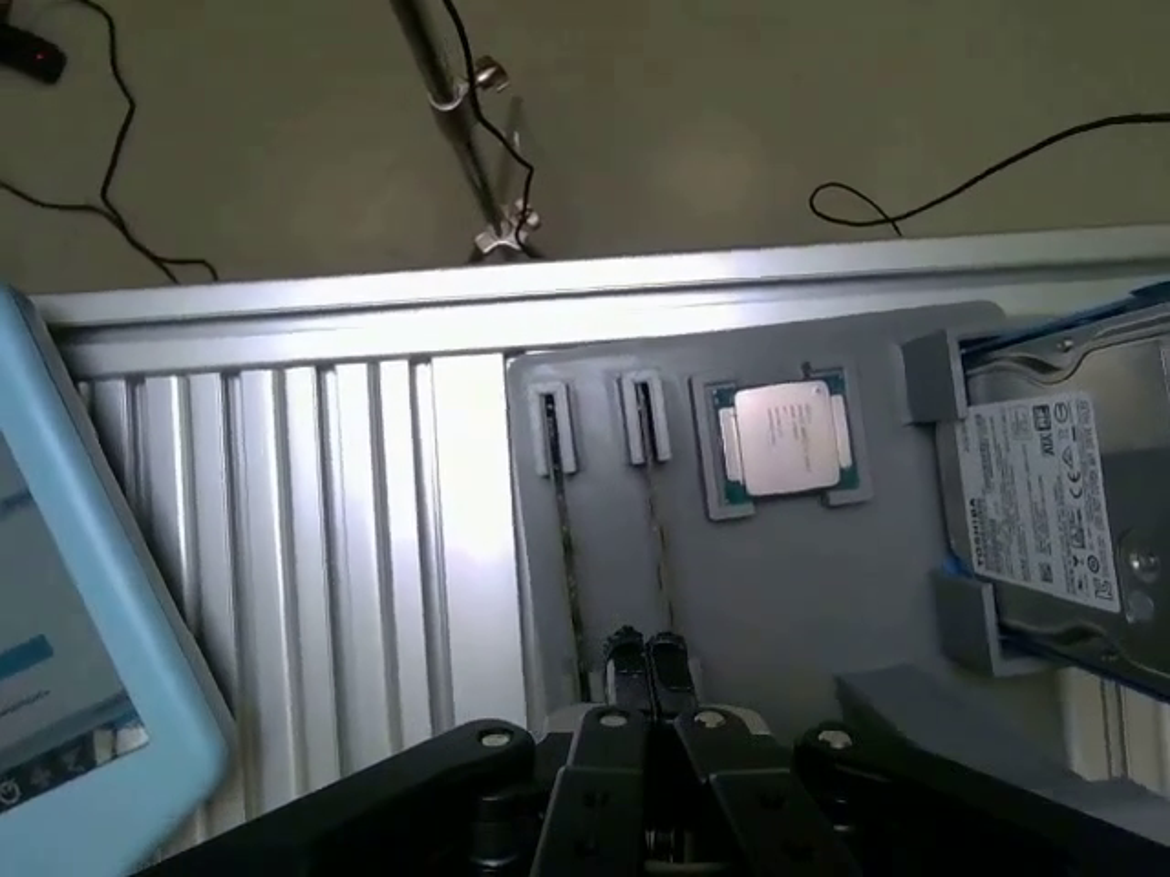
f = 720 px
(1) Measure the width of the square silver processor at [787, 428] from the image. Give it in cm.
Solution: 3.8 centimetres.
